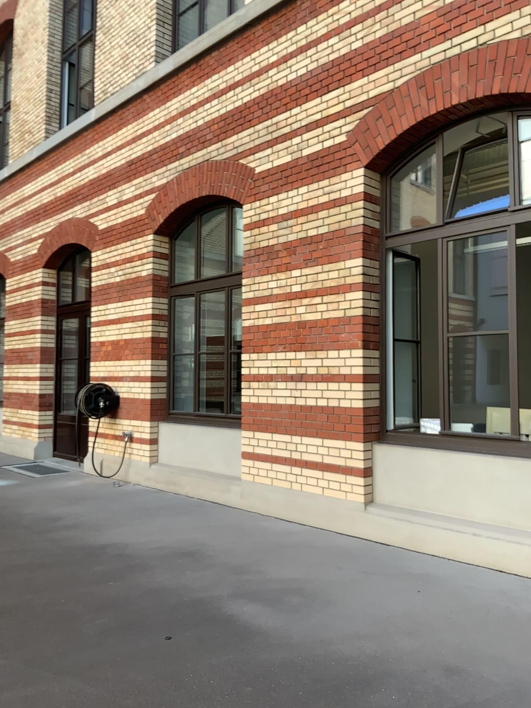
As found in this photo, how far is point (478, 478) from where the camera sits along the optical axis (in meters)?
4.38

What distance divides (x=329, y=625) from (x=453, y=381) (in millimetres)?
2280

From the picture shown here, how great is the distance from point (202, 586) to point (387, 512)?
1.74 meters

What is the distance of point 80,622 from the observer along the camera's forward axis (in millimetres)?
3316

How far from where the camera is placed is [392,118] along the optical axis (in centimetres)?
491

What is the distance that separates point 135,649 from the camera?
299 centimetres

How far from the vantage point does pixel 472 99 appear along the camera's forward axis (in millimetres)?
4367

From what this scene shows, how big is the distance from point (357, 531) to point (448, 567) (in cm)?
91

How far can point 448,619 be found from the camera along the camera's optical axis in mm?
3275

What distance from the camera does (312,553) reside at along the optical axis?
4.48 meters

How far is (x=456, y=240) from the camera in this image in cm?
473

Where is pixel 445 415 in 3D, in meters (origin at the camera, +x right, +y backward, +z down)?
(1.43, -4.77, 0.50)

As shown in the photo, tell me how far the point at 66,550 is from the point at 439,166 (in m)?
4.29

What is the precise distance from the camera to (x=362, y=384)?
4.96 metres

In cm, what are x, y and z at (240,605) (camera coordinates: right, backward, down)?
(-15, -352, 150)

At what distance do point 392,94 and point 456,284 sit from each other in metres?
1.70

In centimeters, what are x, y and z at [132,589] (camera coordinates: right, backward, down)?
(-85, -378, 151)
